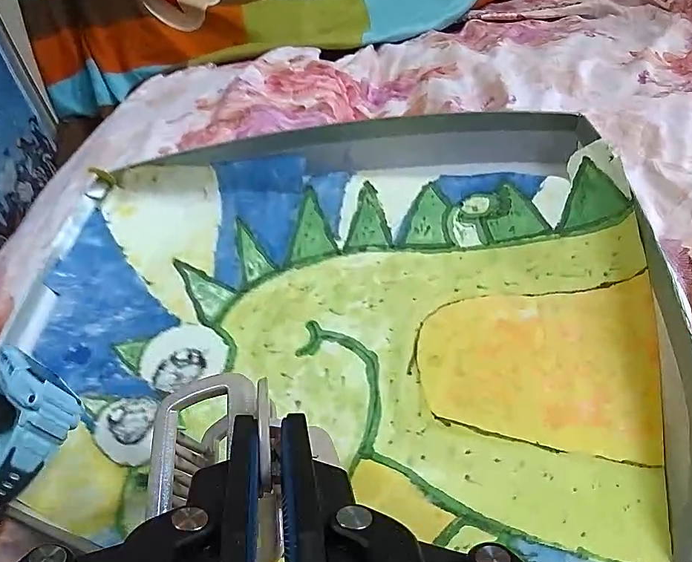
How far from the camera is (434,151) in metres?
0.271

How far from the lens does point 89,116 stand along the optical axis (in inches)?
42.75

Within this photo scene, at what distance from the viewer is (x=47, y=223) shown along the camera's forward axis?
0.361 meters

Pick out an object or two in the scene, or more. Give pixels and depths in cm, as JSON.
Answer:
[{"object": "blue watch", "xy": [31, 413], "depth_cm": 14.9}]

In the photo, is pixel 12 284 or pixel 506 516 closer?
pixel 506 516

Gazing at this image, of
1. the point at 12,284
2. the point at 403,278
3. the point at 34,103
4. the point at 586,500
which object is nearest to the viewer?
the point at 586,500

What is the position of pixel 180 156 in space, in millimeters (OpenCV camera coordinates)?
(-114, -91, 301)

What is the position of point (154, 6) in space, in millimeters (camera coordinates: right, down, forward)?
(-465, -742, 971)

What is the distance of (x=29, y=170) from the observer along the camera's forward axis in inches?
37.52

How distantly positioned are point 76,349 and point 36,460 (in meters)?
0.102

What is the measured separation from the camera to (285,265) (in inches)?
9.98

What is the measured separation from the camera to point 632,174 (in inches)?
11.72

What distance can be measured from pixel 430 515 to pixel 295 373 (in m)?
0.091

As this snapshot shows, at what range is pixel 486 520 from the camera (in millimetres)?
143

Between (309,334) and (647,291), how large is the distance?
0.164m

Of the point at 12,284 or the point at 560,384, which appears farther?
the point at 12,284

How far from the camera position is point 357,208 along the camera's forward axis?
26.7 centimetres

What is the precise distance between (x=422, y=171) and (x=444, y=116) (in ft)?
0.122
